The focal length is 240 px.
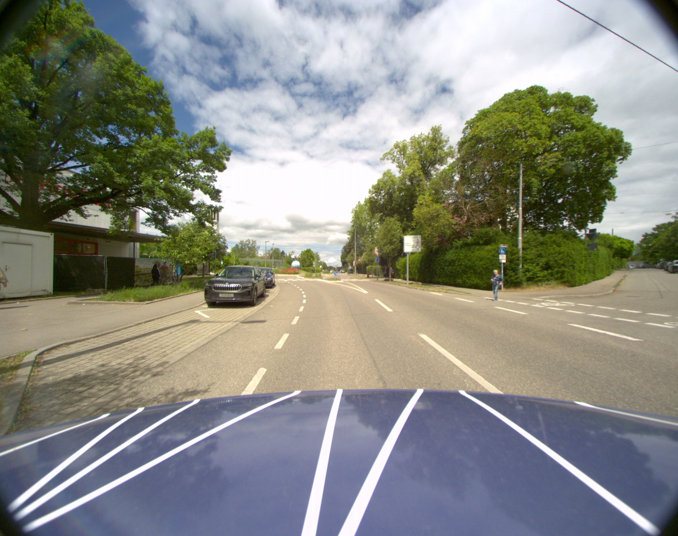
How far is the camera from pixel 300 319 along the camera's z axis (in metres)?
7.91

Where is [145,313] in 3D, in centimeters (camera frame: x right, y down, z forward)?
(-666, 148, 816)

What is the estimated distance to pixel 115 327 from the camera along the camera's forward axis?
6.35 m

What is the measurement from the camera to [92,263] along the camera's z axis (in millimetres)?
12632

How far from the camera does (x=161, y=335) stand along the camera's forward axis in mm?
5972

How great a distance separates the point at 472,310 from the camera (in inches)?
372

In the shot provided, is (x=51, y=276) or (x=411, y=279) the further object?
(x=411, y=279)

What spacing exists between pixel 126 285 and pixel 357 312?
14.5 metres

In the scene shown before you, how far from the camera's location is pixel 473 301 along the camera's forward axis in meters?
12.0

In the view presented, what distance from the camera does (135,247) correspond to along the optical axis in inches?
1190

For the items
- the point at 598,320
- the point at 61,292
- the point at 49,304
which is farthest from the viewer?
the point at 61,292

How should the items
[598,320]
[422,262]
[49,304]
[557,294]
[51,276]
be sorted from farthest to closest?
[422,262], [557,294], [51,276], [49,304], [598,320]

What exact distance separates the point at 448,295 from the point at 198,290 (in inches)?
599

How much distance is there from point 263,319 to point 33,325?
5973 millimetres

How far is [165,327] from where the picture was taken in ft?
21.9

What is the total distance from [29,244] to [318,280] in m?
21.5

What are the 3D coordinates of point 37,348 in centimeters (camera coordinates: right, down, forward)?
(-597, 152, 469)

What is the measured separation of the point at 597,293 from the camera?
1338 cm

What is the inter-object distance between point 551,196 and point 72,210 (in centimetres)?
3260

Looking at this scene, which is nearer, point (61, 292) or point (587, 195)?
point (61, 292)

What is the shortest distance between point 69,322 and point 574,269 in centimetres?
2577

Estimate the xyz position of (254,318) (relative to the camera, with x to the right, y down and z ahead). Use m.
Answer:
(-2.95, 1.63, 8.19)

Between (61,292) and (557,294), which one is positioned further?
(557,294)
